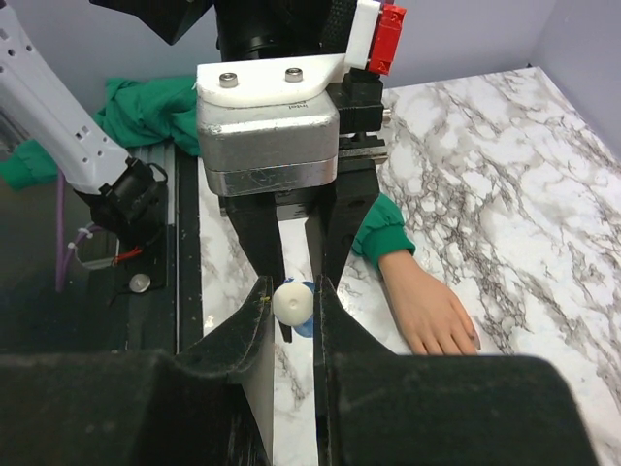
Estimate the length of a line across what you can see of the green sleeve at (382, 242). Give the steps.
Physical size ≈ 7.4 cm
Opposite edges: (370, 260), (401, 216)
Apparent size = sqrt((401 - 370)^2 + (260 - 216)^2) = 54 px
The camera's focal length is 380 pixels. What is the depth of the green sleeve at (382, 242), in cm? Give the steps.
Distance from the camera = focal length * physical size / apparent size = 380 * 7.4 / 54 = 52.1 cm
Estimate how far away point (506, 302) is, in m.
0.510
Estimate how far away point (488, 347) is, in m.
0.480
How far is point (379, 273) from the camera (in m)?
0.541
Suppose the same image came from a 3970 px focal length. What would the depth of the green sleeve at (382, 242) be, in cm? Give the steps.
Distance from the camera = focal length * physical size / apparent size = 3970 * 7.4 / 54 = 544.0 cm
